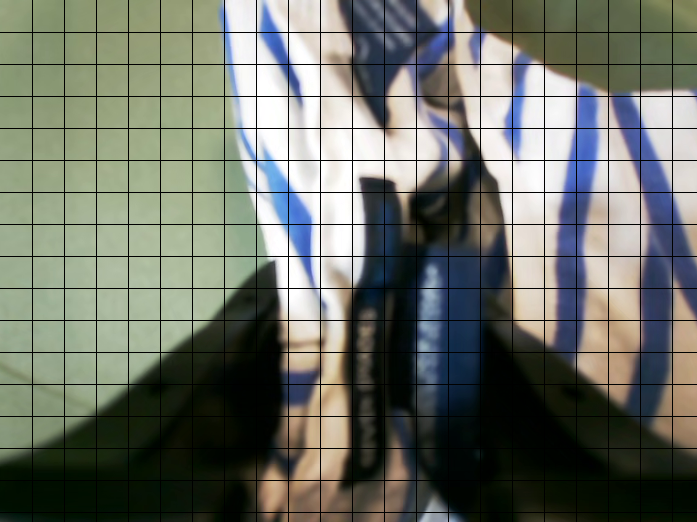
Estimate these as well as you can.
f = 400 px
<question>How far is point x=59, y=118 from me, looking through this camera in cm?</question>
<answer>15.3 centimeters</answer>
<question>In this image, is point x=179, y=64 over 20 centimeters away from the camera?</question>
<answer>no</answer>
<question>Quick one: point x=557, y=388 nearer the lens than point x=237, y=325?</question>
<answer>yes</answer>
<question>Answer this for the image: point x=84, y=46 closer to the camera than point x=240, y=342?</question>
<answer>no</answer>
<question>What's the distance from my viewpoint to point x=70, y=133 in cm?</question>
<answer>15.3 centimeters</answer>
